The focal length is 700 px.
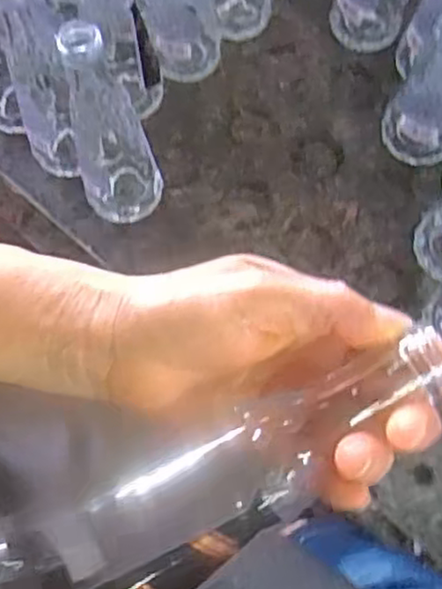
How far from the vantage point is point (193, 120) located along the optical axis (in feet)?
2.219

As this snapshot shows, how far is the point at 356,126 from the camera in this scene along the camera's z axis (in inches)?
26.45

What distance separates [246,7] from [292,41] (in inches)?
2.32

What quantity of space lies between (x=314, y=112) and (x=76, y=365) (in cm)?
49.3

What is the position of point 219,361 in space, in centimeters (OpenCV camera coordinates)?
(0.0, 2.4, 25.1)

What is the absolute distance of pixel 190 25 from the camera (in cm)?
68.2

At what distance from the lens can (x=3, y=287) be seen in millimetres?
269

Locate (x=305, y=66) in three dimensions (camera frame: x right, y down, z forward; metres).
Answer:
(0.087, -0.233, 0.703)

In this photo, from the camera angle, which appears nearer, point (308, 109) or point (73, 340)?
point (73, 340)

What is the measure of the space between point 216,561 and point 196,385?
0.062m

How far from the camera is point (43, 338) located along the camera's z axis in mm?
265

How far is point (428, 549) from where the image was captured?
0.534 meters

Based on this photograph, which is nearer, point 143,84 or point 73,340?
point 73,340

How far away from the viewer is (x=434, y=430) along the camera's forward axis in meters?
0.247

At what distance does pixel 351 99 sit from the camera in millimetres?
687

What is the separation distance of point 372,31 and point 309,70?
2.79 inches

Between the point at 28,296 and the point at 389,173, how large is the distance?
454 mm

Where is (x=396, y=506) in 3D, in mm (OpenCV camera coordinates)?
(134, 161, 542)

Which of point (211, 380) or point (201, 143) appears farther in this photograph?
point (201, 143)

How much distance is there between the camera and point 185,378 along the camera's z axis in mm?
262

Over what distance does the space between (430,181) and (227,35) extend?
0.253 metres
